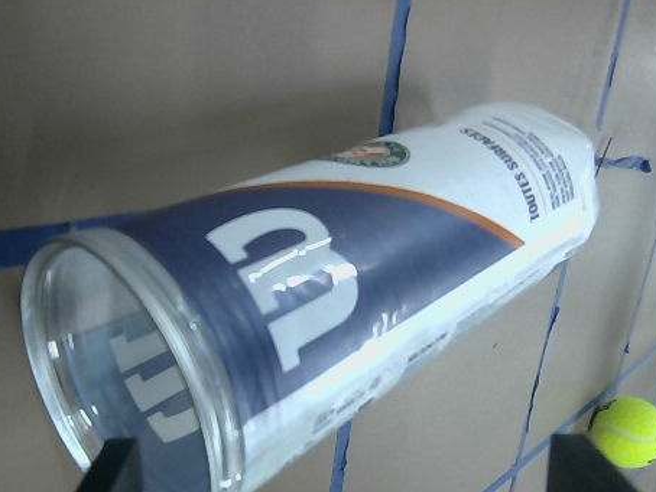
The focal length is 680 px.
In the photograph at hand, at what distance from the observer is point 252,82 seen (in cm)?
21.3

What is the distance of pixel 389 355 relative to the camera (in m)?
0.173

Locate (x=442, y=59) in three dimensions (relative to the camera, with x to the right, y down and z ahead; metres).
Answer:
(0.048, -0.079, 0.294)

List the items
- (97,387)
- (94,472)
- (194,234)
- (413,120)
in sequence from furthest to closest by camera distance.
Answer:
1. (413,120)
2. (97,387)
3. (194,234)
4. (94,472)

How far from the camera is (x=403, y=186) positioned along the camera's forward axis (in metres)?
0.192

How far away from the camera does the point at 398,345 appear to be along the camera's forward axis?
0.575 feet

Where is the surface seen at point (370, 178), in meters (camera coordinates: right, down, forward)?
(0.012, -0.019, 0.189)

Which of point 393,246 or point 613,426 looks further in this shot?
point 613,426

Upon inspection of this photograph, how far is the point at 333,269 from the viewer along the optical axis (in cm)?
16.1

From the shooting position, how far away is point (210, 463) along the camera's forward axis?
132 millimetres

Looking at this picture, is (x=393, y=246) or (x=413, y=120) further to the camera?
(x=413, y=120)

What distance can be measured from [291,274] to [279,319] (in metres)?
0.012

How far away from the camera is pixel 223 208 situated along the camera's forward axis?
0.527 feet

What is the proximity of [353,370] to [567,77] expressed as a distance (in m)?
0.298

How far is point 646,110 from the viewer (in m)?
0.529

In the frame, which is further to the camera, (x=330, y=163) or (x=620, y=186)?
(x=620, y=186)

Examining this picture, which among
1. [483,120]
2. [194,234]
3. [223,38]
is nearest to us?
[194,234]

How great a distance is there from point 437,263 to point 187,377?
0.277 ft

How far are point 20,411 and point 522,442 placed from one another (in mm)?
428

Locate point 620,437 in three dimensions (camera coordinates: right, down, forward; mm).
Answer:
(275, 181, 640)

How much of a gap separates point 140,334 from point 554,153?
15.7 centimetres

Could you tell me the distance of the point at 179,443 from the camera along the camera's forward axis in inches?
6.33

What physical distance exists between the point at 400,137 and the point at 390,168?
2.8cm
